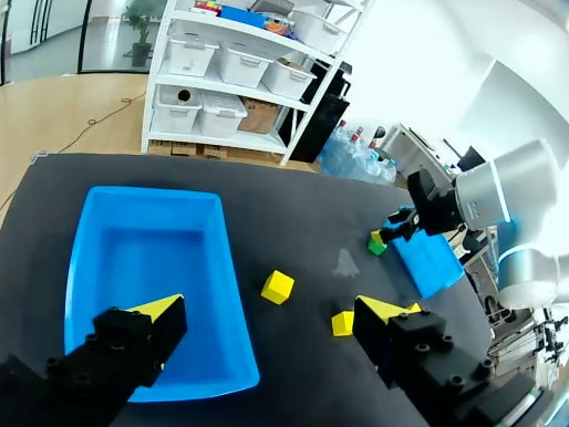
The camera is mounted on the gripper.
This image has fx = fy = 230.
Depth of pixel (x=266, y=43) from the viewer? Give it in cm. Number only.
145.3
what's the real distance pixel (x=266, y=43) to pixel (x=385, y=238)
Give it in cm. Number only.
174.5
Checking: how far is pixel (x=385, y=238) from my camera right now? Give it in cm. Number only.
40.7
